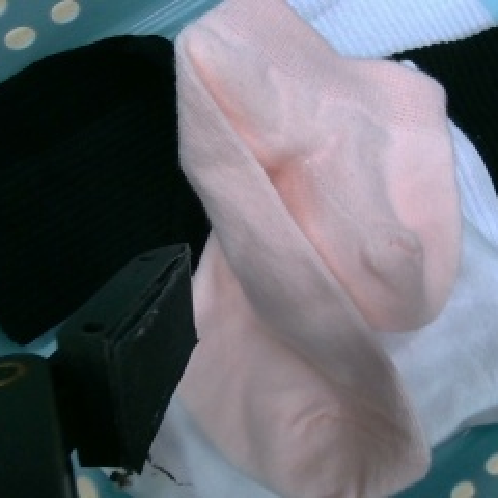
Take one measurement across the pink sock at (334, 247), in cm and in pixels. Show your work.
Physical span ≈ 7.4 cm
Opposite edges: (206, 249), (457, 246)
Span in the image = √((457 - 206)² + (249 - 246)²) = 251 px
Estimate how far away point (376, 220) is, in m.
0.116
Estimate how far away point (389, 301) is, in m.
0.117
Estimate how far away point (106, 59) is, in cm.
14.0
